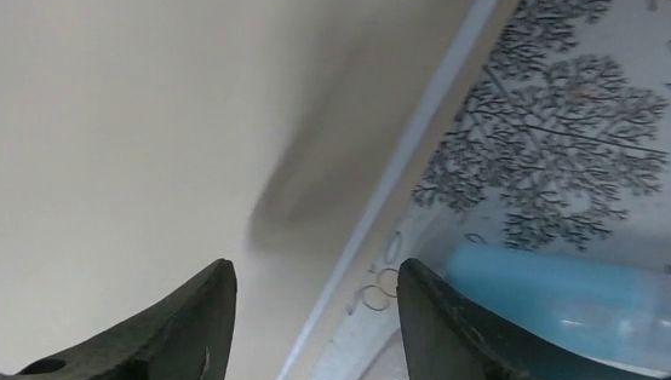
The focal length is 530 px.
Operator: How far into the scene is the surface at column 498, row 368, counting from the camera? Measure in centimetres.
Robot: 7.2 centimetres
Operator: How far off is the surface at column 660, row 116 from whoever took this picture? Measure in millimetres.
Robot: 120 millimetres
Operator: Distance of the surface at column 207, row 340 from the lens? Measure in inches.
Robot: 4.4 inches
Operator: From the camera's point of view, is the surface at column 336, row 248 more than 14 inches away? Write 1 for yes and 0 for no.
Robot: 0
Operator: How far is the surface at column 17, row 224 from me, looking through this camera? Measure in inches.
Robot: 8.0 inches
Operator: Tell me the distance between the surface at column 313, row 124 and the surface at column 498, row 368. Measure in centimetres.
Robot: 9.2 centimetres
